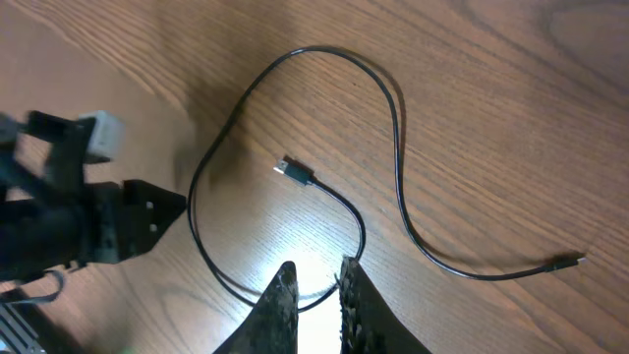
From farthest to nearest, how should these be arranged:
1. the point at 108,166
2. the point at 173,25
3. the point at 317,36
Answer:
the point at 108,166 → the point at 173,25 → the point at 317,36

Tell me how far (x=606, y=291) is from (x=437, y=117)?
20.0 cm

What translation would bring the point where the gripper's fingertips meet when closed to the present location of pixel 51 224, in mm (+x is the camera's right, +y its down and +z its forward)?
(-191, 1, 137)

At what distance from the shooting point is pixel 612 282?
0.26 metres

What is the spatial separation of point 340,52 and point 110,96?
32.8 cm

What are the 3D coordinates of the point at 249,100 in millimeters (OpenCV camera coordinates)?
(-72, -86, 369)

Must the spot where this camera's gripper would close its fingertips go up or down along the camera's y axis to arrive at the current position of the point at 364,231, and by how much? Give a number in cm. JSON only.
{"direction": "down", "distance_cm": 2.2}

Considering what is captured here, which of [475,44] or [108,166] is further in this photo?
[108,166]

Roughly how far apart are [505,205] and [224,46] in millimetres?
345

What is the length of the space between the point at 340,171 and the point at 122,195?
0.663 ft

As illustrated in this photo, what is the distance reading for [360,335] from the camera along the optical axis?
6.1 cm

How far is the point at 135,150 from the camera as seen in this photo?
42.5cm

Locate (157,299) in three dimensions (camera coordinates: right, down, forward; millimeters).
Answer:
(-200, 161, 412)

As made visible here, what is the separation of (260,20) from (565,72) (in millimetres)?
305

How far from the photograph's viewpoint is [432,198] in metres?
0.30

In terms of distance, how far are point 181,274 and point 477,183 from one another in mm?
354

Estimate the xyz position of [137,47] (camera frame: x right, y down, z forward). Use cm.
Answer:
(-23.4, -17.1, 42.5)

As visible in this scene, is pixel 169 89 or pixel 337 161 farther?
pixel 169 89

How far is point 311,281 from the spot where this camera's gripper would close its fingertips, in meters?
0.26

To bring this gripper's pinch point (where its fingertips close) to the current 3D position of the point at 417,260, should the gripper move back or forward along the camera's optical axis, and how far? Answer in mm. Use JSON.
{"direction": "forward", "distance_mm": 215}

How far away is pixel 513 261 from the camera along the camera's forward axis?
0.28 m

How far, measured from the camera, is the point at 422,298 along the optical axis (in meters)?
0.31

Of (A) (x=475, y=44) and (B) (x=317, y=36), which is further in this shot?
(B) (x=317, y=36)

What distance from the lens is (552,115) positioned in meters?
0.27

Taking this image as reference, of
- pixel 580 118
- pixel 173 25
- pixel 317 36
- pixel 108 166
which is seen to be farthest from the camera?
pixel 108 166

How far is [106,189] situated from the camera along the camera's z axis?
25.9cm

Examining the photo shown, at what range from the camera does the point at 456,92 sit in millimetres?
299
